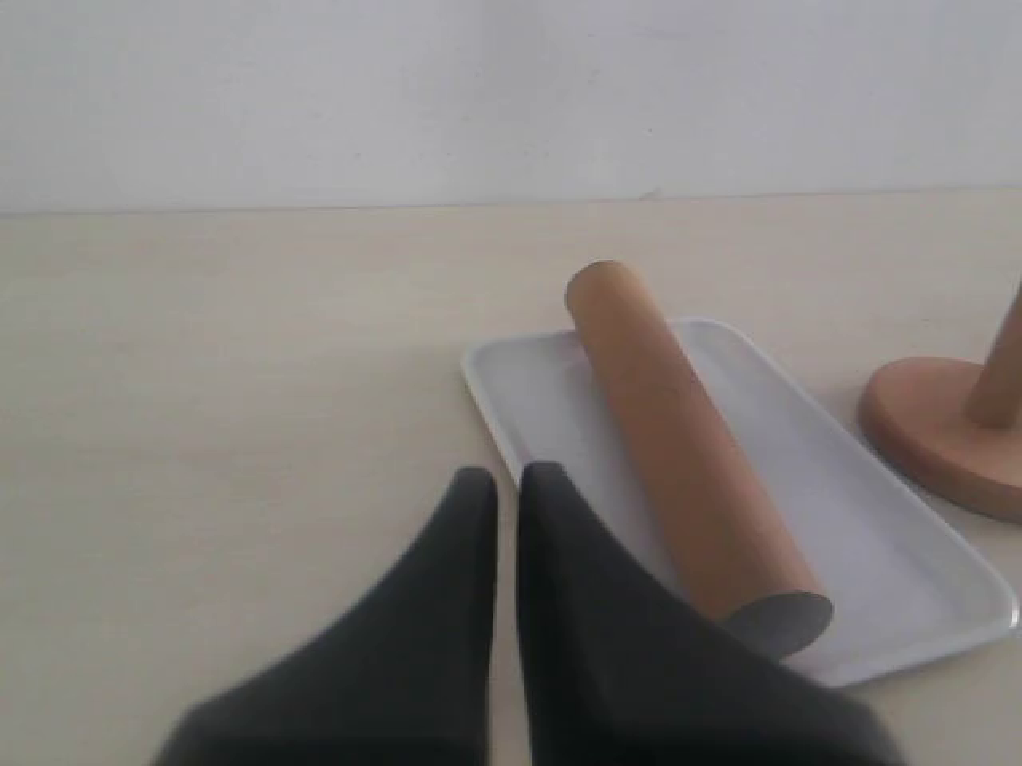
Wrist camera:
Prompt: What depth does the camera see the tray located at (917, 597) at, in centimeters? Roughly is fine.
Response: The depth is 35cm.

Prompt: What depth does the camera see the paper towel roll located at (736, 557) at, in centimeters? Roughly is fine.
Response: The depth is 31cm.

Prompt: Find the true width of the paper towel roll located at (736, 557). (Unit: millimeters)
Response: It measures about 46mm.

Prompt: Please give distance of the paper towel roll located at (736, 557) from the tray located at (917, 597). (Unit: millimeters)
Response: Roughly 106mm in a straight line.

